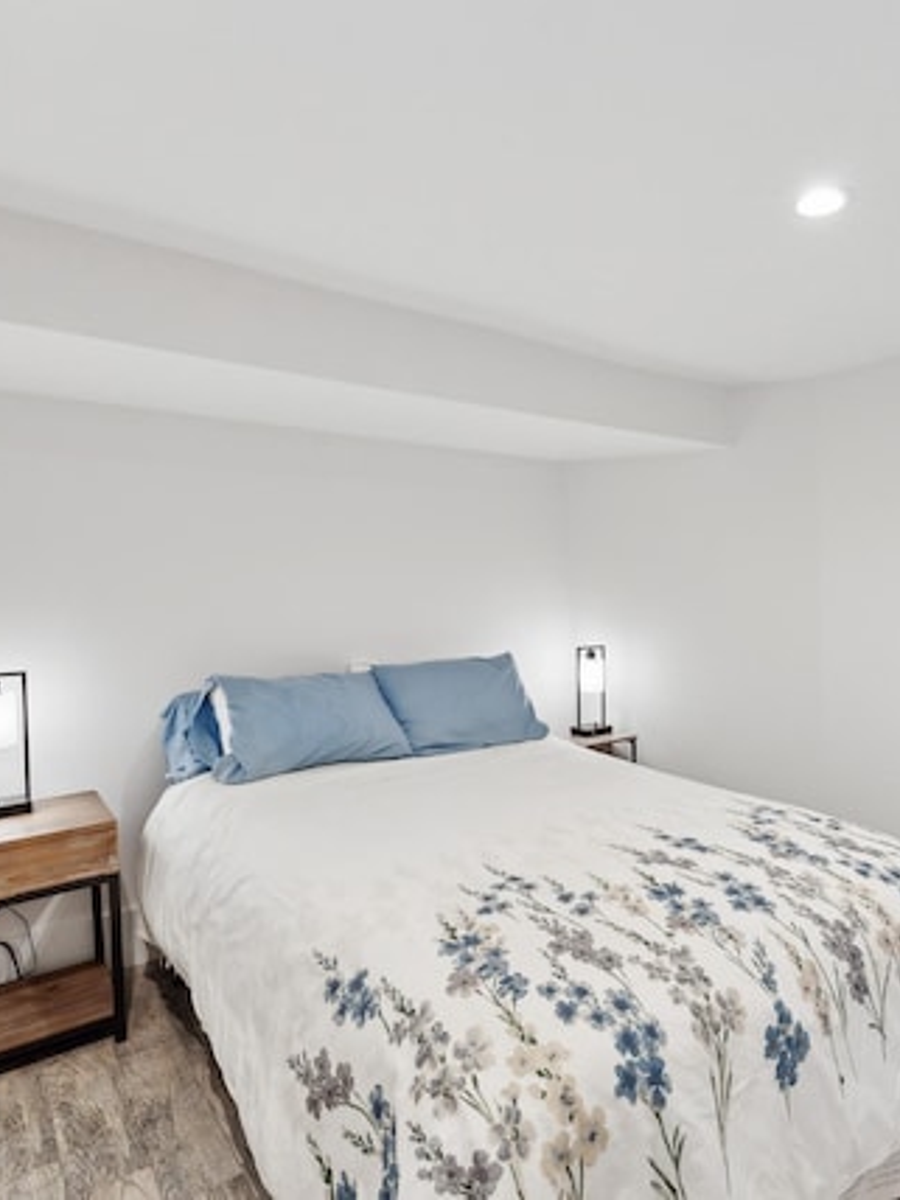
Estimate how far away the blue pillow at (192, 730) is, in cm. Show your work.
Edges: (182, 692), (194, 778)
Real size ≈ 30.9 cm
Size in the image = sqrt((194 - 182)^2 + (778 - 692)^2) = 87 px
Focal length ≈ 770 px
Depth = focal length * real size / size in the image = 770 * 30.9 / 87 = 273.5 cm
